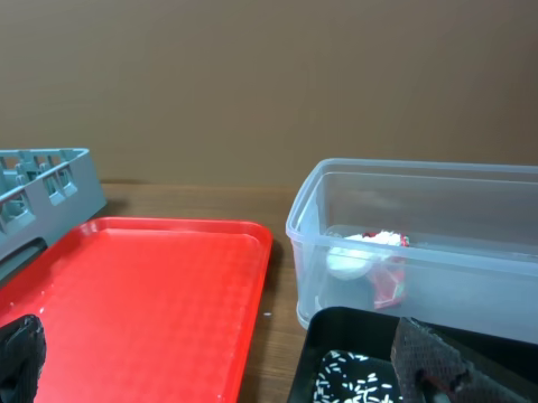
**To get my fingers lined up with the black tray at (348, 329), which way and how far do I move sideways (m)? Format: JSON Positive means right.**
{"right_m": 0.105}

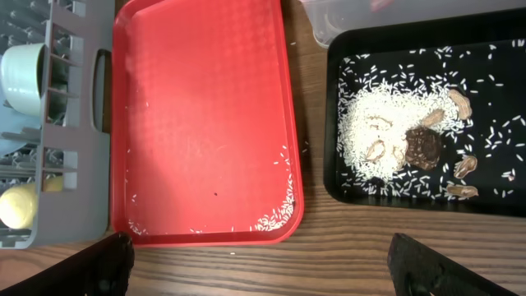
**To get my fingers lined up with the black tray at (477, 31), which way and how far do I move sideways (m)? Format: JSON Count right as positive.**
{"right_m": 0.215}

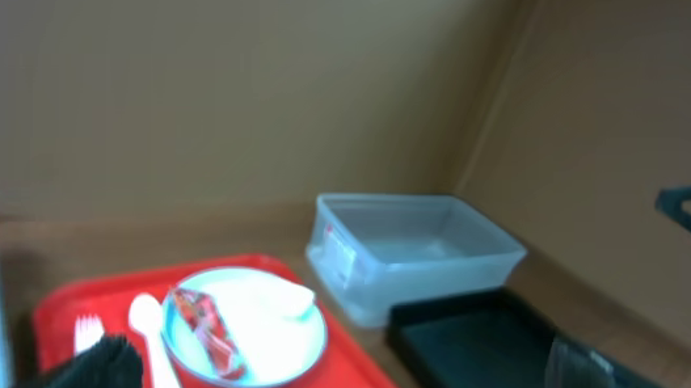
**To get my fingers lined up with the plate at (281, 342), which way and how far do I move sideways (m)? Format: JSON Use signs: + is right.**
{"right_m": -0.073}

